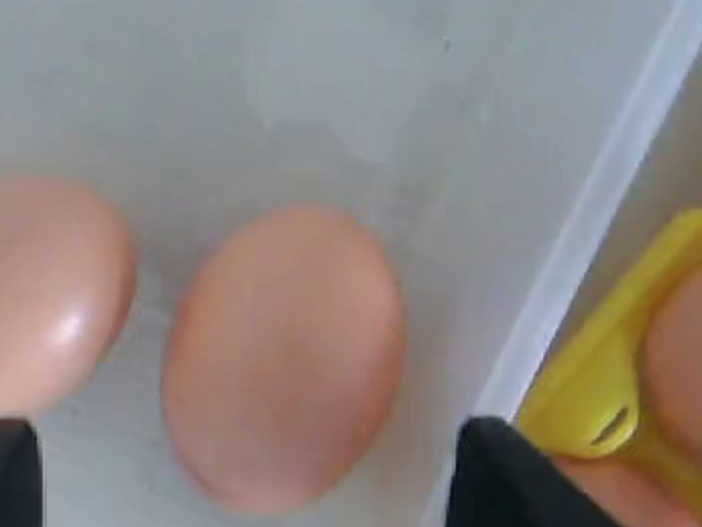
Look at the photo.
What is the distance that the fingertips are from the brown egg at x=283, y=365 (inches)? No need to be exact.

approx 2 inches

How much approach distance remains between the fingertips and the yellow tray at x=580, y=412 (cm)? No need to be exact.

Approximately 5 centimeters.

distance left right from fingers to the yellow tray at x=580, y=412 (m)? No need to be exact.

Maybe 0.06 meters right.

